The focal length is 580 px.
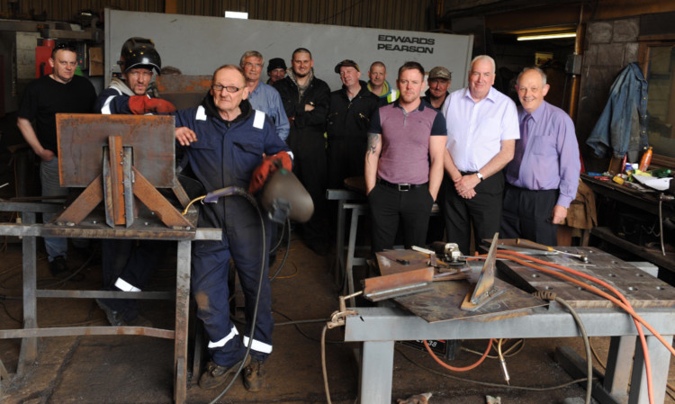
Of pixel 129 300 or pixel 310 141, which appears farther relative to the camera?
pixel 310 141

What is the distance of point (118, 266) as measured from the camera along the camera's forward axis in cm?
335

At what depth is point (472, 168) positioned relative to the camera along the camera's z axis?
11.5 ft

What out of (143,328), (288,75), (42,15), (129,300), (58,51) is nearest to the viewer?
(143,328)

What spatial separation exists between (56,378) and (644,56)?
5.34 metres

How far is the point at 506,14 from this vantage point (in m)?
7.83

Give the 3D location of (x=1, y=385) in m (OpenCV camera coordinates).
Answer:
(-1.56, 0.85, 2.67)

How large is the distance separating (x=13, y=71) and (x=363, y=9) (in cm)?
549

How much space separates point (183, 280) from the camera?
2520 mm

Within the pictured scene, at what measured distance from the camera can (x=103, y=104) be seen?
3014 mm

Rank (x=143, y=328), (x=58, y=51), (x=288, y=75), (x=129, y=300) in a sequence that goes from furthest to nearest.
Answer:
(x=288, y=75) → (x=58, y=51) → (x=129, y=300) → (x=143, y=328)

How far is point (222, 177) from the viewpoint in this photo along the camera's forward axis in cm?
267

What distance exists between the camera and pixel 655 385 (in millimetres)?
2301

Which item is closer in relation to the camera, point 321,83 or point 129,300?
point 129,300

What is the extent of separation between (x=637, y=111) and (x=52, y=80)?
4.86m

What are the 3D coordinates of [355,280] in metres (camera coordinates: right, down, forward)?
(0.13, 0.60, 4.40)

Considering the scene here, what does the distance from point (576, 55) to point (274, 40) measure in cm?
316

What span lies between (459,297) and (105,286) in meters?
2.20

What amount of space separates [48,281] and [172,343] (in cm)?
143

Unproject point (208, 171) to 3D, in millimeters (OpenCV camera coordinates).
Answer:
(-601, -142, 2688)

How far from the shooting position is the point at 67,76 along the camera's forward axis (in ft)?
13.3

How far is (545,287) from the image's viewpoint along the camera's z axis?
7.17 ft

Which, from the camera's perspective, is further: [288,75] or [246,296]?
[288,75]
